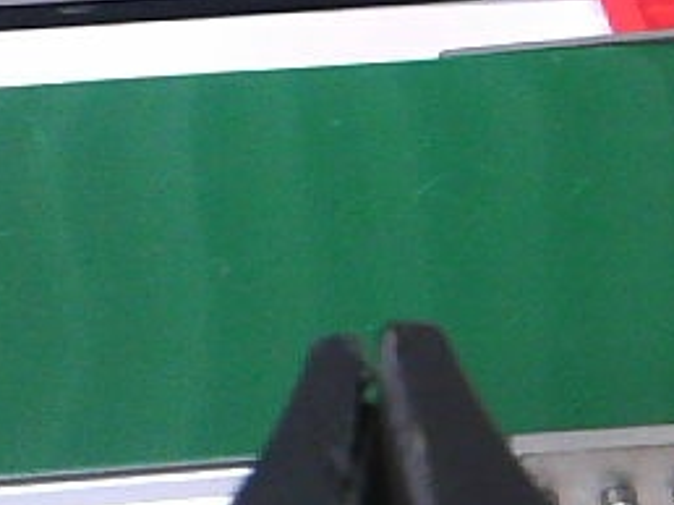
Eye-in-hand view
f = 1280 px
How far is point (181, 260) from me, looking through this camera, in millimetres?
Maybe 303 mm.

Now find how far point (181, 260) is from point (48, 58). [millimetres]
Estimated: 256 mm.

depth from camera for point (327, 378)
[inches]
It's roughly 4.1 in from the lens.

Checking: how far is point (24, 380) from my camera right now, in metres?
Around 0.275 m.

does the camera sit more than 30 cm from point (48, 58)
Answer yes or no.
Yes

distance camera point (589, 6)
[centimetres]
Approximately 53.6 cm.

